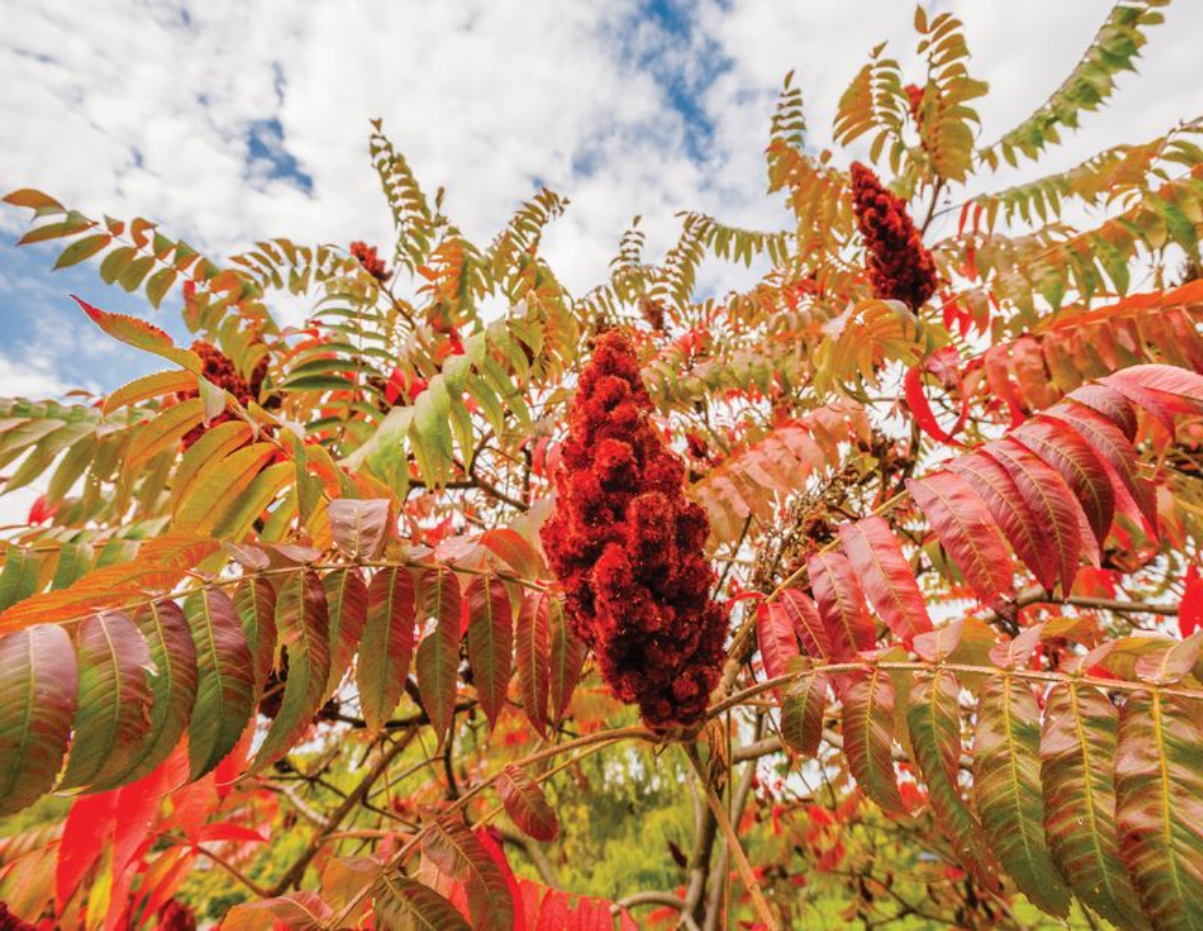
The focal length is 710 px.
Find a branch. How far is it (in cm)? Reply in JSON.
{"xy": [340, 815], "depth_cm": 52.9}
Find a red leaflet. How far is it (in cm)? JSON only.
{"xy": [439, 647], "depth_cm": 30.9}
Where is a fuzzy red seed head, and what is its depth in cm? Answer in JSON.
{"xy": [635, 548], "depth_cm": 32.6}
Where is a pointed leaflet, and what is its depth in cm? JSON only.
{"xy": [1015, 790], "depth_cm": 24.7}
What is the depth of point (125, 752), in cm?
23.6
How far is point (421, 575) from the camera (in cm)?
32.3
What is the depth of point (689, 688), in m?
0.331
